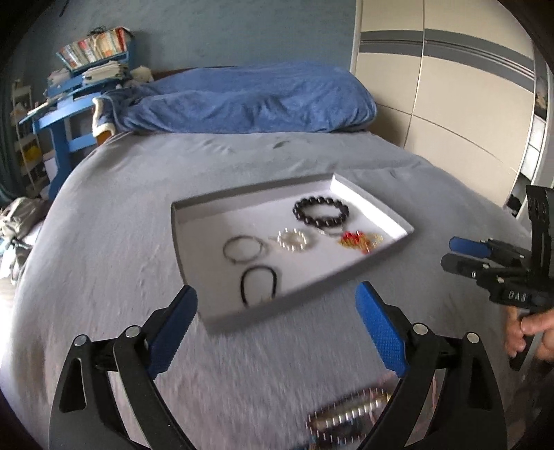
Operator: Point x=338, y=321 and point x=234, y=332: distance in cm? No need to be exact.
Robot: 10
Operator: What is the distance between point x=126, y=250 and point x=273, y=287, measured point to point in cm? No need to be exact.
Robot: 20
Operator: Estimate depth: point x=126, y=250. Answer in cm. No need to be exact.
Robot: 23
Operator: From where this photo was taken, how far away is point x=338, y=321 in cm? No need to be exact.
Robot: 19
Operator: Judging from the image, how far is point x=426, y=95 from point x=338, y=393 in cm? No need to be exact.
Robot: 170
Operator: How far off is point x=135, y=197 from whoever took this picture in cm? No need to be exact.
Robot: 34
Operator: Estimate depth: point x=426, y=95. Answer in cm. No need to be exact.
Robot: 100
